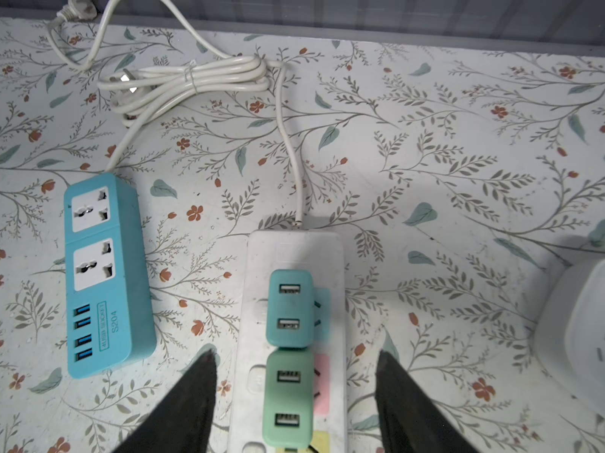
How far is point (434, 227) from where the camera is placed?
0.23m

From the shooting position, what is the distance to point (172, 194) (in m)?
0.26

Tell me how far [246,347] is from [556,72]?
1.340ft

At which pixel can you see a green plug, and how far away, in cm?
[288, 396], 13.4 cm

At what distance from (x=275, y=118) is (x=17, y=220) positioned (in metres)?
0.29

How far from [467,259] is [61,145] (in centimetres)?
44.1

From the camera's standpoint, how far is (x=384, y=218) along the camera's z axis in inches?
9.47

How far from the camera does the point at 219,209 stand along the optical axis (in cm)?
25.1

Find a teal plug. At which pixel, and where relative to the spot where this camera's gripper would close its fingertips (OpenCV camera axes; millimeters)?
(288,310), offset (-5, -4, 51)

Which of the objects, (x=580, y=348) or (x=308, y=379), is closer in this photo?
(x=308, y=379)

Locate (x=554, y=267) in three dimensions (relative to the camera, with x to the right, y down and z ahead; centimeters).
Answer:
(21.2, 3.2, 22.0)

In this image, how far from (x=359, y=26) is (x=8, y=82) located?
469mm

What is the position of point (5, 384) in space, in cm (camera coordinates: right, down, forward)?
(-25.1, 12.5, 21.2)

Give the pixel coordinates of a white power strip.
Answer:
(258, 392)

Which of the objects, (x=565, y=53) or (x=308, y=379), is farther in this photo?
(x=565, y=53)

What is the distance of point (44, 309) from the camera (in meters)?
0.23

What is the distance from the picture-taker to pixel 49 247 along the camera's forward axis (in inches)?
9.73

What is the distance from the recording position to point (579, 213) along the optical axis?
23.3 cm

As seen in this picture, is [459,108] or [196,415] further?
[459,108]

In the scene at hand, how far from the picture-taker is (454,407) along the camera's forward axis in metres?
0.19
